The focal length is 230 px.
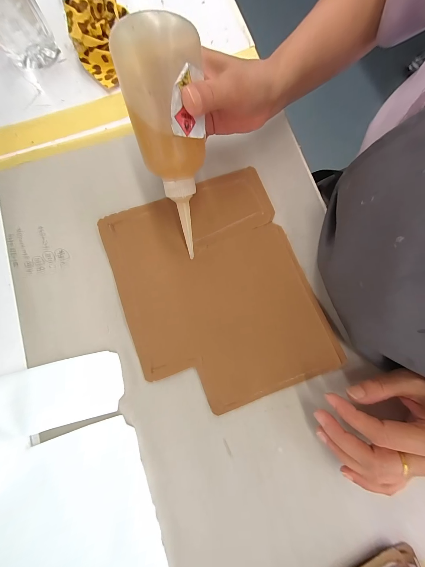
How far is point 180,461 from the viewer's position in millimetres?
219

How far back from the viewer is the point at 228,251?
257 millimetres

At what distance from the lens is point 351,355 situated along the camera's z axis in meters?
0.235

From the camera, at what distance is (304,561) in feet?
0.671

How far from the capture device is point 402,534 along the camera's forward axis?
0.214m

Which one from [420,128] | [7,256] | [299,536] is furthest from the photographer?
[7,256]

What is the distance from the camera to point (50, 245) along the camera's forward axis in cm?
25.9

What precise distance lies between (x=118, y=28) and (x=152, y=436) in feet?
1.077

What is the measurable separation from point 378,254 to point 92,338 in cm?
27.3

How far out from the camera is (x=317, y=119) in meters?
0.393

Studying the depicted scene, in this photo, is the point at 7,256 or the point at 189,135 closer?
the point at 189,135

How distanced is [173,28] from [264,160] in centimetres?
15.7

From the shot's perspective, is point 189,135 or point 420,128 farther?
point 189,135

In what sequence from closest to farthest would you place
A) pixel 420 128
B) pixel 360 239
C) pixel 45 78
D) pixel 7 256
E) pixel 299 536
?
pixel 420 128
pixel 360 239
pixel 299 536
pixel 7 256
pixel 45 78

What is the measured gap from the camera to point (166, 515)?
0.688 feet

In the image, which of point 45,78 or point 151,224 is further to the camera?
point 45,78

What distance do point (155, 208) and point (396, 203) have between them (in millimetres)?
226

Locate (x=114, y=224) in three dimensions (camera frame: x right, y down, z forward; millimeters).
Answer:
(-112, -67, 257)

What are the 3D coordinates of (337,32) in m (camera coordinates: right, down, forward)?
(0.121, -0.241, 0.217)

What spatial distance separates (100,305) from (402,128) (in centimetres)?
29.5

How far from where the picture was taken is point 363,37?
0.761 ft

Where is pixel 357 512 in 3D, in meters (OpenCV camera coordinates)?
(0.138, 0.218, 0.215)
